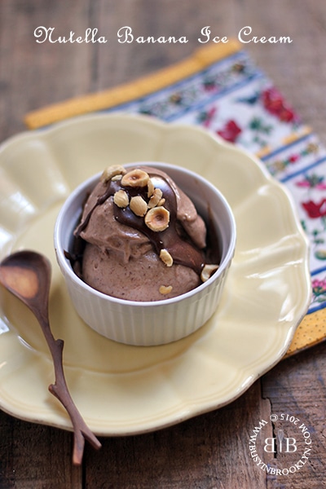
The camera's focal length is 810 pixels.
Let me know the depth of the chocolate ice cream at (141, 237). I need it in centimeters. 38.9 centimeters
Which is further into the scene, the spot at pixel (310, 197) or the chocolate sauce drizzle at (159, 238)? the spot at pixel (310, 197)
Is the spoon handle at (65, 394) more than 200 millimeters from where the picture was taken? yes
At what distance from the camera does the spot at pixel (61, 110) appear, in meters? 0.544 meters
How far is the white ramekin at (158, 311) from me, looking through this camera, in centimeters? 38.4 centimeters
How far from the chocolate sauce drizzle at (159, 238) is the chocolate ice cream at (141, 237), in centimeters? 0.9 centimeters
